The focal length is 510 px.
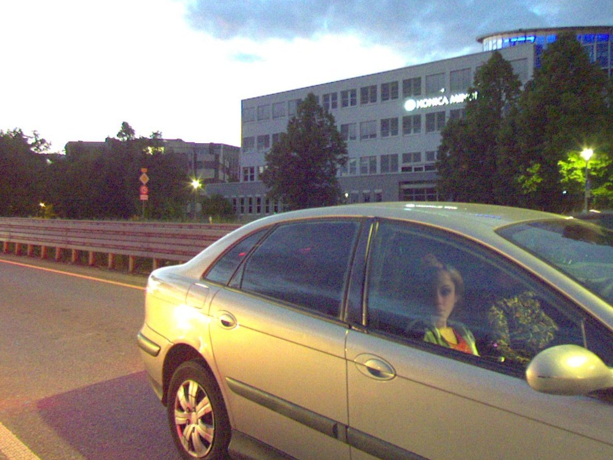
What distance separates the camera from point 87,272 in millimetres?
12736

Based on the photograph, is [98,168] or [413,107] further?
[98,168]

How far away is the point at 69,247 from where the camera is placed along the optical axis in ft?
45.7

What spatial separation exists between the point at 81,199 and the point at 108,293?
218 feet

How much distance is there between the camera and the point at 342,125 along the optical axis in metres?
55.8

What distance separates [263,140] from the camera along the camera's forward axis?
6377 cm

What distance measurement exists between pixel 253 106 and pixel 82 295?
2278 inches

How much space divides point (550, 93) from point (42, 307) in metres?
27.7

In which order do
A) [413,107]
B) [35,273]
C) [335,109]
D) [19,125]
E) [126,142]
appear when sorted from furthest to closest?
[19,125] → [126,142] → [335,109] → [413,107] → [35,273]

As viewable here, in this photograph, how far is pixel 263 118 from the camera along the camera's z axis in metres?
63.7

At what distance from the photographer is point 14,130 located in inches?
2751

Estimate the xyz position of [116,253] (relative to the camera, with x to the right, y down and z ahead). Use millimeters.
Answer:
(-4337, 504, 12287)

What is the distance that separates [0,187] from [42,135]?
1941 cm

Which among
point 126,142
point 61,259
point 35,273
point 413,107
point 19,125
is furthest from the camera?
point 19,125

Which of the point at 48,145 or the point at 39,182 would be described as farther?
the point at 48,145

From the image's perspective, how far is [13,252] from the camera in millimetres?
18306

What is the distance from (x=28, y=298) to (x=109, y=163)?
6063 cm

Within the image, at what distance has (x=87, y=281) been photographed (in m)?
10.9

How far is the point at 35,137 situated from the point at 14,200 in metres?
18.2

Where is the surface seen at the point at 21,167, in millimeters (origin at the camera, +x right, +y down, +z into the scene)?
(-28577, -6266, 54341)

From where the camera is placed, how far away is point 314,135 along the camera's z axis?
3849cm

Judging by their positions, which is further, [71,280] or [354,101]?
[354,101]

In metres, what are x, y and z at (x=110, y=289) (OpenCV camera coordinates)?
(-3.54, 1.04, 9.74)
